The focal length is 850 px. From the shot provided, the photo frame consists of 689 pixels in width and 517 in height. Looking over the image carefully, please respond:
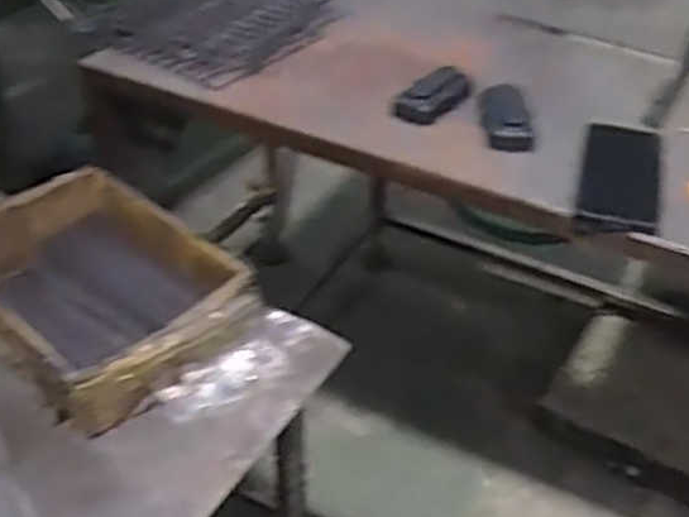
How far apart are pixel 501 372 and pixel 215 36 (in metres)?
1.118

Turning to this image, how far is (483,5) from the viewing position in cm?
120.0

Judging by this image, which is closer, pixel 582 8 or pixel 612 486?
pixel 582 8

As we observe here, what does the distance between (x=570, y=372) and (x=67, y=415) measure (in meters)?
1.175

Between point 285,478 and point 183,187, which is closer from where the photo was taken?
point 285,478

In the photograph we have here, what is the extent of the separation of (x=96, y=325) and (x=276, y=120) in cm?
26.7

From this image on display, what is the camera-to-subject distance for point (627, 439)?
1559 millimetres

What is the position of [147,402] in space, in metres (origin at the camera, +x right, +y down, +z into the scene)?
(-0.159, 0.117, 0.701)

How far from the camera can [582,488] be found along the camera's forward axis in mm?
1508

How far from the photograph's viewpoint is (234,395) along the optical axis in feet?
2.348

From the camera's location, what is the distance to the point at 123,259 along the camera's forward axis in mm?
796

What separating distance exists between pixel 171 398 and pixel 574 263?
4.372 feet

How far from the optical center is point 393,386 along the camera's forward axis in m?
1.924

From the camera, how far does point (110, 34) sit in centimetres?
101.8

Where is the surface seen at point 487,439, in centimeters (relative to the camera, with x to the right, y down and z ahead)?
(27.1, 34.3, 161.5)

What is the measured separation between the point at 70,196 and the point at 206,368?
260 mm

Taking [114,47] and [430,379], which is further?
[430,379]

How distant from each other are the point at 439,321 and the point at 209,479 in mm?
1299

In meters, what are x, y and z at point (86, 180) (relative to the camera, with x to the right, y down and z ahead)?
(-0.252, -0.077, 0.849)

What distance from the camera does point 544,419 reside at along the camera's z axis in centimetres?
157.8

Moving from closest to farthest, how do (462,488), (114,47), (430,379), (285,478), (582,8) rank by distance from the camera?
(285,478) < (114,47) < (582,8) < (462,488) < (430,379)

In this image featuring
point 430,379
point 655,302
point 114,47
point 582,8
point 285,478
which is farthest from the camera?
point 430,379

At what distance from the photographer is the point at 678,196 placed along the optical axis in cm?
77.5
